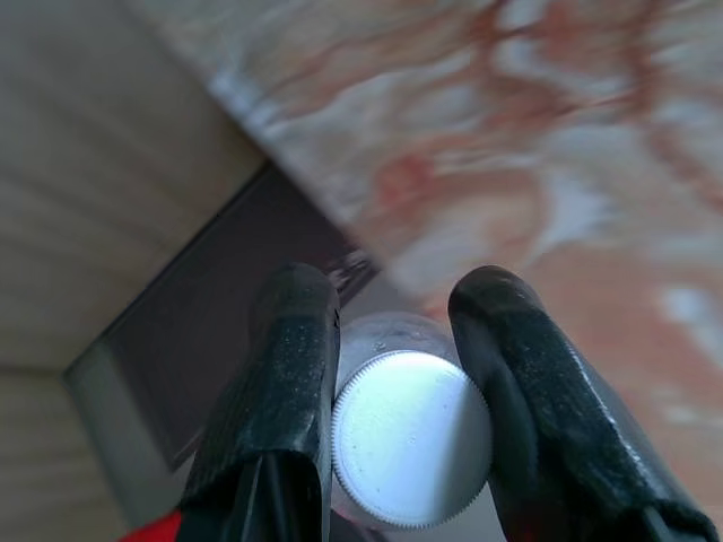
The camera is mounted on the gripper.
How far is pixel (550, 346) from where the picture was taken (millimeters)?

Pixel (550, 346) sits 68 mm from the camera.

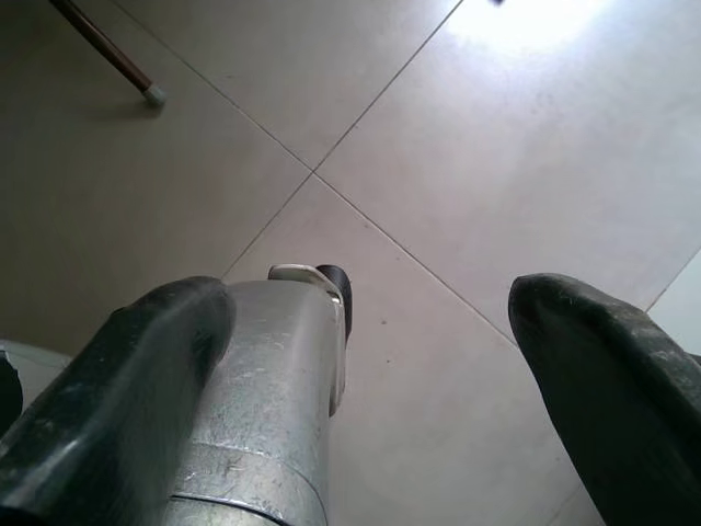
How far is pixel (241, 256) from where the picture was taken (millimeters)?

Pixel (241, 256) sits 636 mm from the camera.

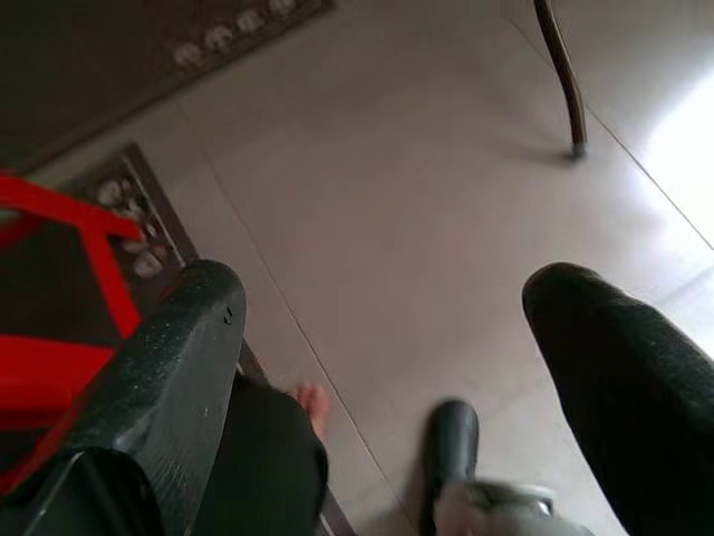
How far is pixel (104, 171) from where the picture was taken (millimeters)?

Pixel (104, 171) sits 837 mm from the camera.

